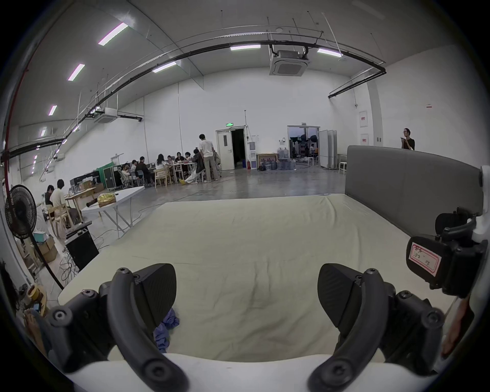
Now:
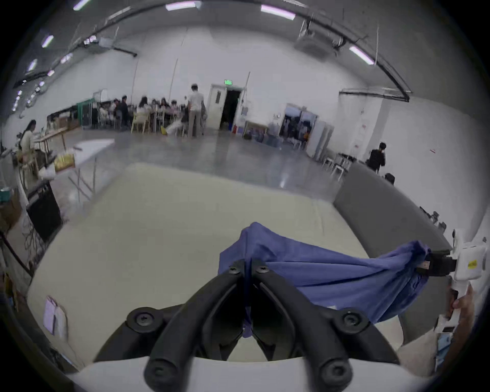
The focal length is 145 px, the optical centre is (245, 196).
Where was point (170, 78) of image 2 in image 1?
[178, 134]
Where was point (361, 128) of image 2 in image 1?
[362, 121]
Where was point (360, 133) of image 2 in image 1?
[362, 125]
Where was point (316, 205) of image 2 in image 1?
[330, 198]
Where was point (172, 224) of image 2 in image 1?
[201, 233]
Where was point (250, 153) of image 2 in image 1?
[268, 181]
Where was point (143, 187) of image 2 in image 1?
[175, 216]
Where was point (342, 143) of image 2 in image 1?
[350, 143]
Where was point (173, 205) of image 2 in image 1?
[201, 222]
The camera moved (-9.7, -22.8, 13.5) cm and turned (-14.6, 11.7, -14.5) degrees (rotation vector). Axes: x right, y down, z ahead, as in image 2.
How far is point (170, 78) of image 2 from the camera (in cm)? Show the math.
In image 1: (178, 134)
Lens distortion: too large to triangulate
Depth by eye ~ 452.4 cm
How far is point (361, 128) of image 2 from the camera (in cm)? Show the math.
In image 1: (362, 121)
Lens distortion: too large to triangulate
Depth by eye ~ 541.2 cm
